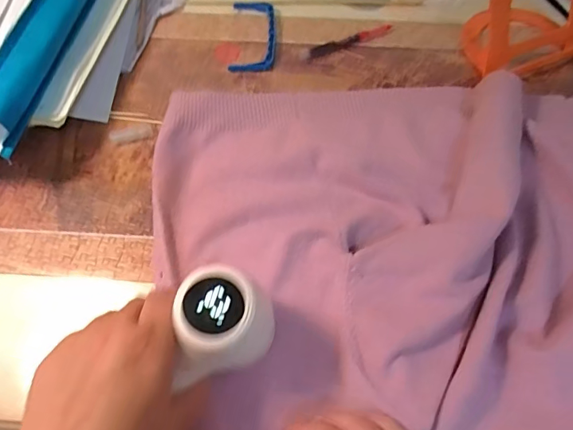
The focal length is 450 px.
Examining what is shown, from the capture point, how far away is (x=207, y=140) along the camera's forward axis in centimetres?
42.5

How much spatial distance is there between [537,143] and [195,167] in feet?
1.061

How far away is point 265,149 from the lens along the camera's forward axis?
0.425m

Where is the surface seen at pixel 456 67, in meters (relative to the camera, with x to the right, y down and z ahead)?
(0.185, -0.159, 0.487)

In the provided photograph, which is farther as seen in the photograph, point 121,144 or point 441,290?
point 121,144

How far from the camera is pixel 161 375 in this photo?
0.817 feet

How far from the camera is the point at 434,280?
1.095 ft

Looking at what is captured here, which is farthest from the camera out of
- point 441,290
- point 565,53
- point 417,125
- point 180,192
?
point 565,53

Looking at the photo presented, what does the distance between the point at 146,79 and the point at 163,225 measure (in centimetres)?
19.3

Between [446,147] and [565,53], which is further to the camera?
[565,53]

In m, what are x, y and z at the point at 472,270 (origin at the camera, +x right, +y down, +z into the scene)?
(0.140, 0.042, 0.338)

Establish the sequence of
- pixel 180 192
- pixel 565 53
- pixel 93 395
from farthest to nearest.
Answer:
pixel 565 53 > pixel 180 192 > pixel 93 395

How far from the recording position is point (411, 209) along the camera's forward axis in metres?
0.381

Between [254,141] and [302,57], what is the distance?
0.135m

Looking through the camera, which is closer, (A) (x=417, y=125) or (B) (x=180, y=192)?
(B) (x=180, y=192)

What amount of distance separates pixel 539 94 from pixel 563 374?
29.5 centimetres

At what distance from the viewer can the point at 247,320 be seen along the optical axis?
0.869 feet

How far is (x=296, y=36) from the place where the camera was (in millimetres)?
516

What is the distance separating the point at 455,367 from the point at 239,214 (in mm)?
207

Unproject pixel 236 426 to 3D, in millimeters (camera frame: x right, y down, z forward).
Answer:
(-34, 145, 308)

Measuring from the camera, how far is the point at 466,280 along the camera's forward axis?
33.7 centimetres

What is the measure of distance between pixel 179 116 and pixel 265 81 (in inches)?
4.24

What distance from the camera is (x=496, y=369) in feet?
1.054
